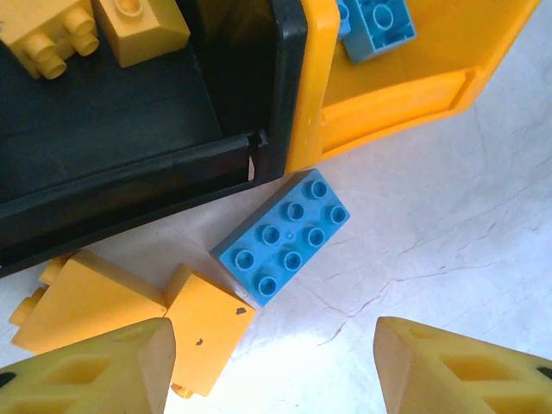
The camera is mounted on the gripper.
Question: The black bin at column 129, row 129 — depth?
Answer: 0.149 m

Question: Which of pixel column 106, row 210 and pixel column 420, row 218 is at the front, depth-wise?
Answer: Pixel column 106, row 210

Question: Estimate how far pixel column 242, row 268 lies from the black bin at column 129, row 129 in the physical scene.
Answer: 0.079 m

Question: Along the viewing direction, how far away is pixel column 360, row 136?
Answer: 0.156 m

